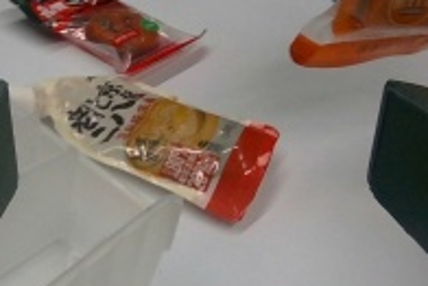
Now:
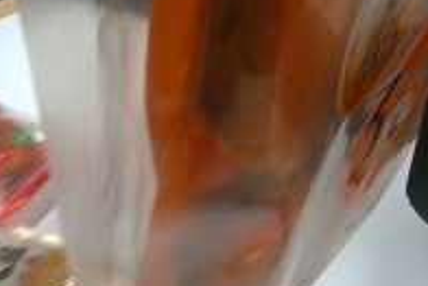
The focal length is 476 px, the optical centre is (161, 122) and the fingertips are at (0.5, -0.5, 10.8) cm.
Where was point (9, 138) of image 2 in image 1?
[139, 24]
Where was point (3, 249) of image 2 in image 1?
[127, 92]
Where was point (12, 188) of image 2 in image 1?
[138, 59]
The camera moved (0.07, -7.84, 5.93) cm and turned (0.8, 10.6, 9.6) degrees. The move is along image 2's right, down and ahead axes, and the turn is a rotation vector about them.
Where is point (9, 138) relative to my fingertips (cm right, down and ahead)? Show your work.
Match in image 1: (139, 24)
Lens distortion: small
Corrected for the turn = (139, 24) rotated by (-0.8, -10.6, -9.6) degrees = (33, 41)
Parallax in y = 41 - 138 = -97 px
Pixels from centre = 41 - 122 = -81 px
Depth = (focal length * move down - pixels from centre * move ahead) / parallax = (476 * (-7.84) - (-81) * 5.93) / (-97) = (-3731.84 - (-480.33)) / (-97) = -3251.51 / (-97) = 33.5 cm
Right of the camera = (x - centre x) * depth / focal length = (9 - 161) * 33.5 / 476 = -10.7 cm
Down from the camera = (y - centre y) * depth / focal length = (138 - 122) * 33.5 / 476 = 1.1 cm
Offset = (right, down, depth) - fingertips = (-10.7, 1.1, 33.5) - (0.5, -0.5, 10.8) = (-11.2, 1.6, 22.7) cm
If I closed now, would that point be between the fingertips? no
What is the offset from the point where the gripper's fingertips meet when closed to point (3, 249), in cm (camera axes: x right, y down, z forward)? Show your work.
Match in image 1: (127, 92)
Lens distortion: small
Corrected for the turn = (127, 92) rotated by (-0.8, -10.6, -9.6) degrees = (33, 112)
Parallax in y = 112 - 249 = -137 px
Pixels from centre = 112 - 122 = -10 px
Depth = (focal length * move down - pixels from centre * move ahead) / parallax = (476 * (-7.84) - (-10) * 5.93) / (-137) = (-3731.84 - (-59.3)) / (-137) = -3672.54 / (-137) = 26.8 cm
Right of the camera = (x - centre x) * depth / focal length = (3 - 161) * 26.8 / 476 = -8.9 cm
Down from the camera = (y - centre y) * depth / focal length = (249 - 122) * 26.8 / 476 = 7.2 cm
Offset = (right, down, depth) - fingertips = (-8.9, 7.2, 26.8) - (0.5, -0.5, 10.8) = (-9.4, 7.7, 16.0) cm
If I closed now, would that point be between the fingertips? no
